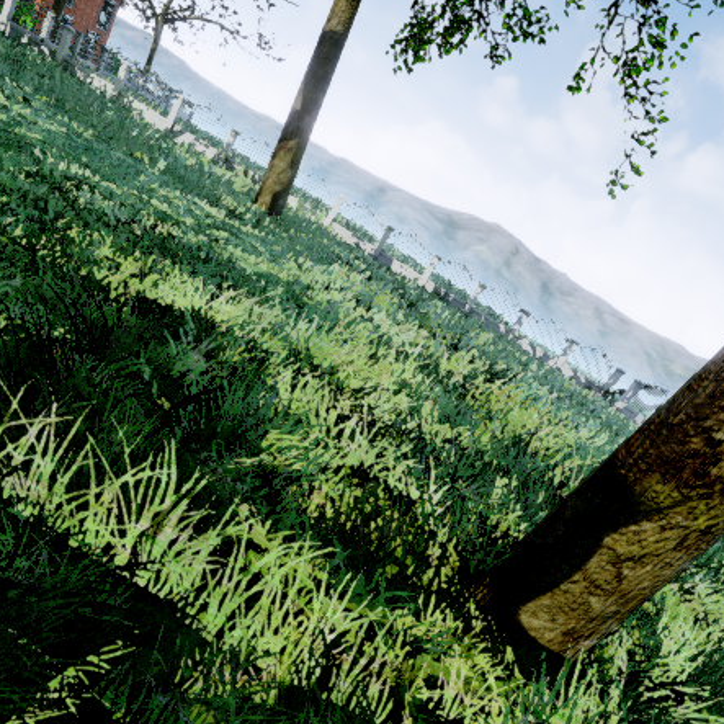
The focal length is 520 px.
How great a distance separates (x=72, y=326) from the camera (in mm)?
4050

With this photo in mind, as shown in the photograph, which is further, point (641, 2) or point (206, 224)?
point (641, 2)

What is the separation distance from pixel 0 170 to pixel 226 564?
7.61 meters

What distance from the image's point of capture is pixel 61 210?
7.63 metres

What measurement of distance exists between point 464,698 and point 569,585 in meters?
1.26

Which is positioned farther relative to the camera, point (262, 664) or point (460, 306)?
point (460, 306)

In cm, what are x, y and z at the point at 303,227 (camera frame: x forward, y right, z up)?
(2302, -270, 575)

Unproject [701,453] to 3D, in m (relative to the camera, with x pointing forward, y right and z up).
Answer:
(3.62, 2.20, -0.62)

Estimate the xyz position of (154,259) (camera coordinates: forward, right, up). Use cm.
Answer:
(758, -310, 150)

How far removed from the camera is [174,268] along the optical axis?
7548 millimetres

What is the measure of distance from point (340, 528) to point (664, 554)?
2.27 m

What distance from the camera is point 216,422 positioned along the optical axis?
176 inches

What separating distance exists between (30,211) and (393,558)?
6.63 metres

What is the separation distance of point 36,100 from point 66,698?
18060 mm

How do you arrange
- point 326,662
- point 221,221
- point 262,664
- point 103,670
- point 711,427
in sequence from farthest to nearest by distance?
point 221,221, point 711,427, point 326,662, point 262,664, point 103,670

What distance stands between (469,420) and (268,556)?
6.57 meters

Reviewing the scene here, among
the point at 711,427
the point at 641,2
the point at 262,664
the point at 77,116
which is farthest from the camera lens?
the point at 641,2

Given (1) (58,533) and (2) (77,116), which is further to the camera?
(2) (77,116)

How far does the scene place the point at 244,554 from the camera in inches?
134

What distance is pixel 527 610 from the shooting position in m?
4.18

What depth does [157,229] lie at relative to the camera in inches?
385

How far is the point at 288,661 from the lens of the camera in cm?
282

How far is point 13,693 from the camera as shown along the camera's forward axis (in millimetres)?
1919
